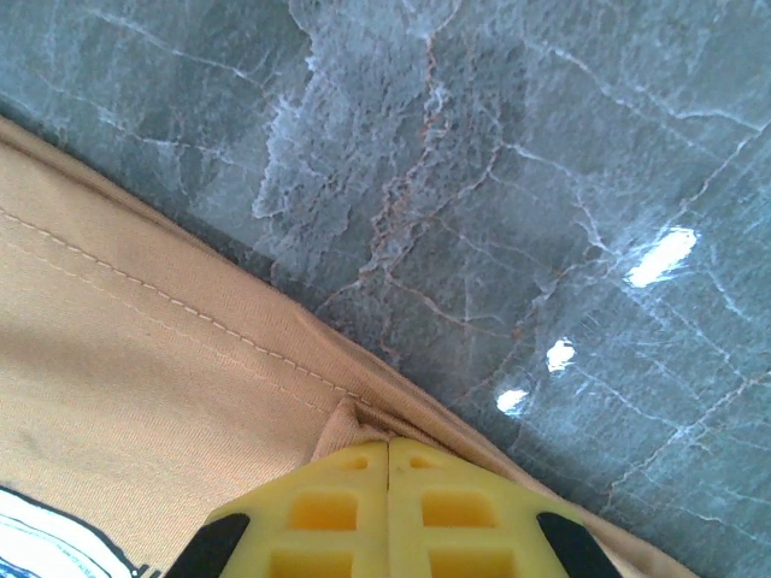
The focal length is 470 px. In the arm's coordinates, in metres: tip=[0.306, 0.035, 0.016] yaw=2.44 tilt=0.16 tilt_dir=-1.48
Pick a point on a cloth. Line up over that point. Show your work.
Cloth: at (166, 384)
Where the gripper would land: (393, 453)
Offset right in the picture ~ -0.045 m
Offset up in the picture ~ 0.014 m
Picture right, in the arm's axes = (cos(yaw), sin(yaw)) = (cos(2.44), sin(2.44)) = (-0.764, 0.645)
Picture up, in the arm's axes = (-sin(yaw), cos(yaw)) = (-0.645, -0.764)
Move = offset right * picture right + offset up * picture up = -0.045 * (-0.764, 0.645) + 0.014 * (-0.645, -0.764) = (0.025, -0.040) m
New position = tip + move = (0.306, 0.035) + (0.025, -0.040) = (0.331, -0.005) m
Length of the move = sqrt(0.025**2 + (-0.040)**2) = 0.047 m
Lined up before the move (within 0.02 m)? 0.047 >= 0.02, so no
